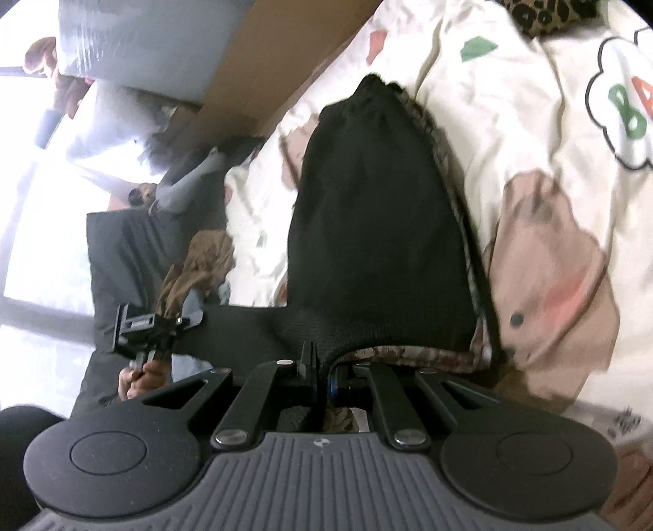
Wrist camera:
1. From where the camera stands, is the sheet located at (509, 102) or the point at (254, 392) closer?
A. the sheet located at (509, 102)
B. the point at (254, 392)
B
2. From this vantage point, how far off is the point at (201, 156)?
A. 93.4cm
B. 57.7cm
A
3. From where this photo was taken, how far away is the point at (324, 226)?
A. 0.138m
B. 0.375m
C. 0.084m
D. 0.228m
B
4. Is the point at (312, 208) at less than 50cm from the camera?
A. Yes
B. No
A
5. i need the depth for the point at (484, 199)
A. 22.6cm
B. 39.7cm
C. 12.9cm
A
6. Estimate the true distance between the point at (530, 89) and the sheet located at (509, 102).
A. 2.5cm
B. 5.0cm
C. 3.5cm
A
